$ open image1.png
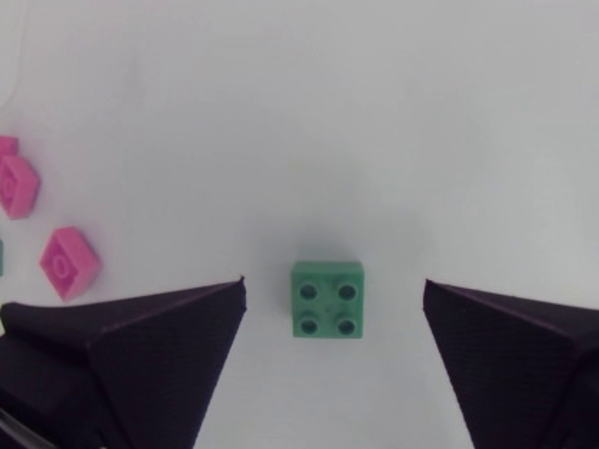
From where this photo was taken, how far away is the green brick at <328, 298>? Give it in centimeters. 13.6 centimetres
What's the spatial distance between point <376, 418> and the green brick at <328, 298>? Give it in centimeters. 9.3 centimetres
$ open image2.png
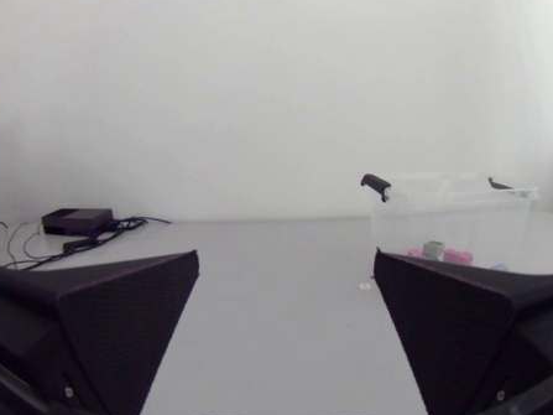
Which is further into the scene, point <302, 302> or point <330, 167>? point <330, 167>
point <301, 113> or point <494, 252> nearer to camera point <494, 252>
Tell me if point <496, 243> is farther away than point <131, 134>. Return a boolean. false
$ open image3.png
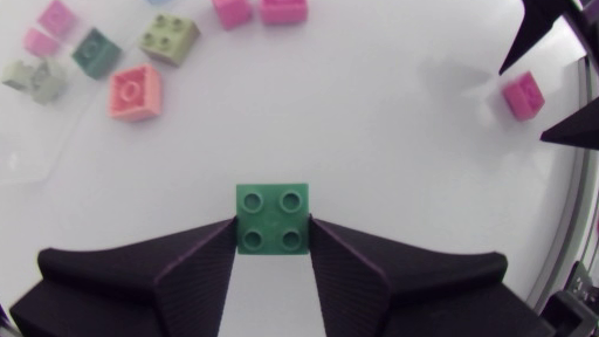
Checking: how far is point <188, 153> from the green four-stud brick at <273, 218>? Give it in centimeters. 8.5 centimetres
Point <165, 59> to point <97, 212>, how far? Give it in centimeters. 12.4 centimetres
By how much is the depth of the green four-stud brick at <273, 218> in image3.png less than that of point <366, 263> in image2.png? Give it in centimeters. 41.9 centimetres
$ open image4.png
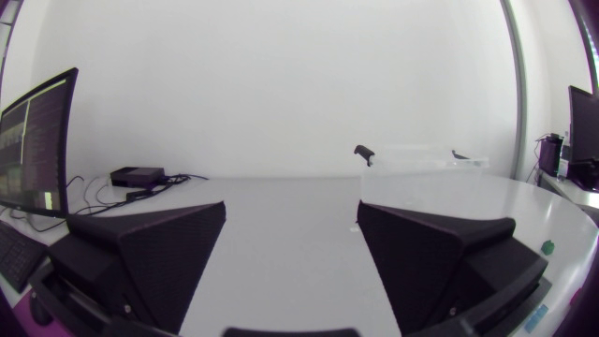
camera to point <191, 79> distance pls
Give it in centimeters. 73.4 centimetres
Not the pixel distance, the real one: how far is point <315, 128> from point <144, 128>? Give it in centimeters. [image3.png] 11.7 centimetres
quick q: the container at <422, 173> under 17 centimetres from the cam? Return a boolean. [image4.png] false
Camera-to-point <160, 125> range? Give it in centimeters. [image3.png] 16.0 centimetres
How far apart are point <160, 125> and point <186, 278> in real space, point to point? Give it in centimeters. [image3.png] 13.7 centimetres
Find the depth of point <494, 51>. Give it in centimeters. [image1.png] 12.8 centimetres
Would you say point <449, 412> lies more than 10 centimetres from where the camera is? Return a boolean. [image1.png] true
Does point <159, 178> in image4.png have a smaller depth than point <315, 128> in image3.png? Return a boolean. false
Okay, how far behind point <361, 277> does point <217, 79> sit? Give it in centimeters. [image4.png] 45.1 centimetres
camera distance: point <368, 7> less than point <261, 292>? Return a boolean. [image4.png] false
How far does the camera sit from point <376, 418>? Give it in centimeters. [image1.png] 16.3 centimetres
